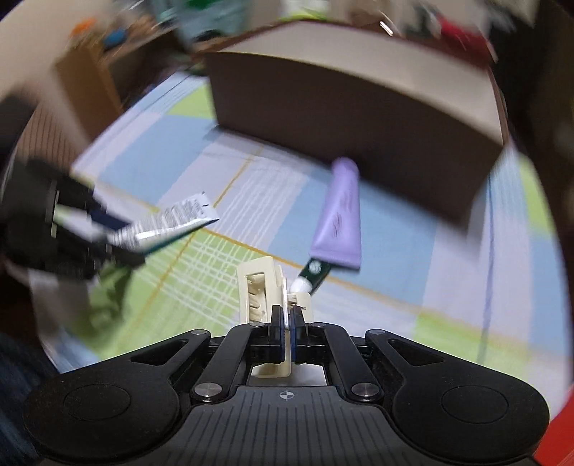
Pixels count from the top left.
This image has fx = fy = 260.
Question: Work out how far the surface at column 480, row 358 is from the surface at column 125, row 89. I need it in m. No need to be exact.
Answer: 1.43

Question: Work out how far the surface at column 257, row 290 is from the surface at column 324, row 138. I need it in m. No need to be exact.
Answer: 0.19

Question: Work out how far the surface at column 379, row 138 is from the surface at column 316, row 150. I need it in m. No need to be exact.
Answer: 0.08

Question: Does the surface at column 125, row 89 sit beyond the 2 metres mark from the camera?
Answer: no

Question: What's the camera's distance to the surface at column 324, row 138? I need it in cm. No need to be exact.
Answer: 27

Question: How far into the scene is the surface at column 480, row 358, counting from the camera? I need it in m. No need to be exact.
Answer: 0.17

